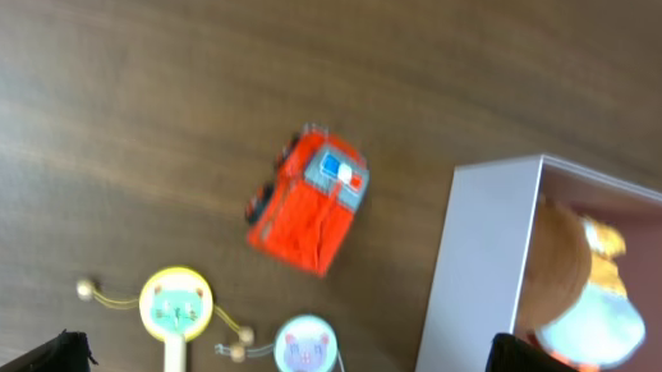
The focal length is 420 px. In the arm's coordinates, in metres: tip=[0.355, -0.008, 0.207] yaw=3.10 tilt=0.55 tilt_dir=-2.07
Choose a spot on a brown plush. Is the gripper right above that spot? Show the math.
Brown plush: at (559, 263)
Spot straight below the gripper: (210, 262)
Gap right in the picture ≈ 0.244 m
Gap up in the picture ≈ 0.000 m
Picture right, in the arm's axes = (cos(yaw), sin(yaw)) = (cos(3.10), sin(3.10)) = (-0.999, 0.042)
Picture up, in the arm's axes = (-sin(yaw), cos(yaw)) = (-0.042, -0.999)
Move = gap right * picture right + gap up * picture up = 0.244 * (-0.999, 0.042) + 0.000 * (-0.042, -0.999) = (-0.244, 0.010) m
Target = tip + move = (0.355, -0.008) + (-0.244, 0.010) = (0.111, 0.002) m
Length of the move = sqrt((-0.244)^2 + 0.010^2) = 0.244 m
Lined up (within 0.02 m)? 0.244 >= 0.02, so no
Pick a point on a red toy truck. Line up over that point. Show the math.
Red toy truck: at (299, 211)
Spot straight below the gripper: (210, 262)
Gap right in the picture ≈ 0.048 m
Gap up in the picture ≈ 0.036 m
Picture right, in the arm's axes = (cos(yaw), sin(yaw)) = (cos(3.10), sin(3.10)) = (-0.999, 0.042)
Picture up, in the arm's axes = (-sin(yaw), cos(yaw)) = (-0.042, -0.999)
Move = gap right * picture right + gap up * picture up = 0.048 * (-0.999, 0.042) + 0.036 * (-0.042, -0.999) = (-0.049, -0.034) m
Target = tip + move = (0.355, -0.008) + (-0.049, -0.034) = (0.306, -0.042) m
Length of the move = sqrt((-0.049)^2 + (-0.034)^2) = 0.060 m
Lined up to begin with (within 0.02 m)? 0.060 >= 0.02, so no
